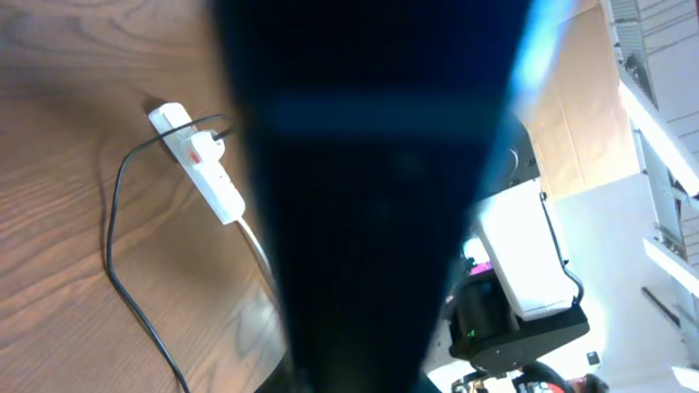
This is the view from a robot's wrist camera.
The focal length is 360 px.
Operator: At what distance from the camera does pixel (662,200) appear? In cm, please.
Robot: The depth is 330.5 cm.
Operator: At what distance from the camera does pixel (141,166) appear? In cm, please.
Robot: The depth is 47.3 cm.
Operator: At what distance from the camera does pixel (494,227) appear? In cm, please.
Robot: The depth is 27.3 cm.
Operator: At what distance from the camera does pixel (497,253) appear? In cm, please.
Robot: The depth is 29.0 cm.
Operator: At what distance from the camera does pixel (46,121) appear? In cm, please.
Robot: The depth is 37.6 cm.
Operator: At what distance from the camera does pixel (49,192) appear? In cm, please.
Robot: The depth is 35.3 cm.
